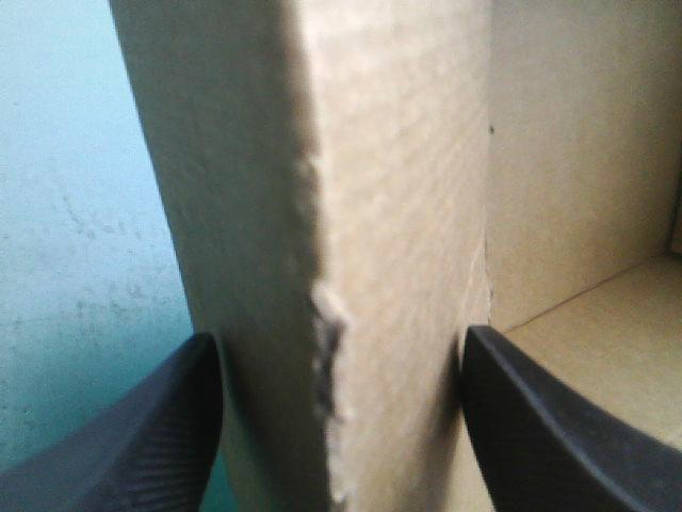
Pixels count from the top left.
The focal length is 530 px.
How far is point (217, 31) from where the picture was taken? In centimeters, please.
Approximately 7.3 centimeters.
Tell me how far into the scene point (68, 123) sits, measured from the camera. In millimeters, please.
It's roughly 364 millimeters from the lens.
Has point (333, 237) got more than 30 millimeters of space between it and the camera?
yes
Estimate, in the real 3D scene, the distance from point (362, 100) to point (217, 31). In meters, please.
Somewhere around 0.023 meters.
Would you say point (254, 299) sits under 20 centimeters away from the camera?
yes
